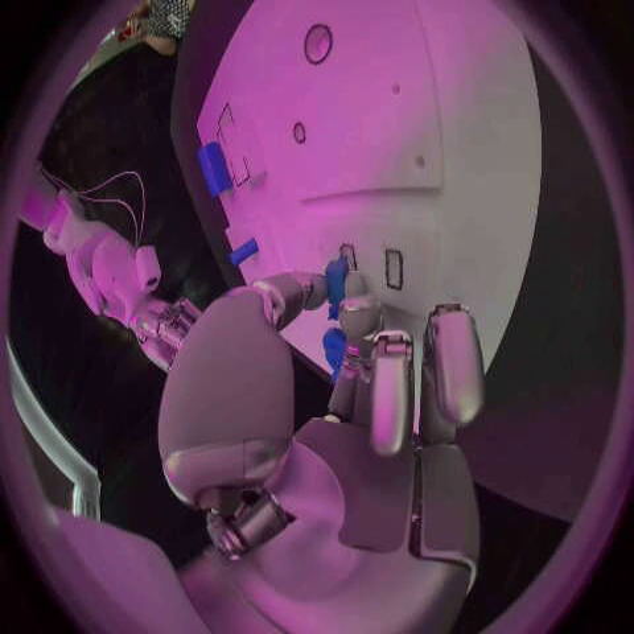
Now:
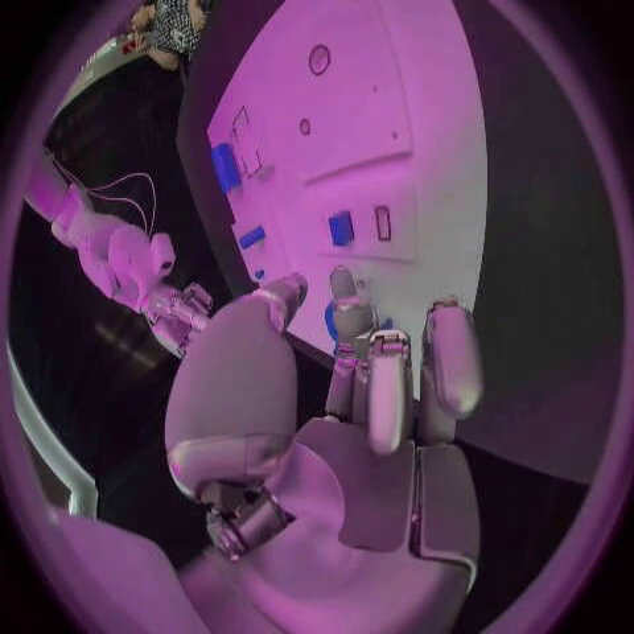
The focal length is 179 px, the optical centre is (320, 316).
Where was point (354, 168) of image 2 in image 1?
[362, 193]
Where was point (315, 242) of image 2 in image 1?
[312, 269]
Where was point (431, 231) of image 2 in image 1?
[452, 289]
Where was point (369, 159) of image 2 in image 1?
[383, 187]
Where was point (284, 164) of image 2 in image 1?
[277, 175]
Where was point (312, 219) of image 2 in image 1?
[309, 244]
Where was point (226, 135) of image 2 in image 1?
[214, 133]
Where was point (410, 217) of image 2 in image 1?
[429, 269]
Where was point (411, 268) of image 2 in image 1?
[422, 321]
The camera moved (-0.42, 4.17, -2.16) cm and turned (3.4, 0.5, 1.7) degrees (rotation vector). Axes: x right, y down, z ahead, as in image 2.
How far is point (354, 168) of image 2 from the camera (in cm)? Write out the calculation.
In image 1: (362, 193)
Lens distortion: too large to triangulate
Depth by eye ≈ 13.0 cm
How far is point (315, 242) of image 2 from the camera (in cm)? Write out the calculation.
In image 1: (312, 269)
Lens distortion: too large to triangulate
Depth by eye ≈ 20.1 cm
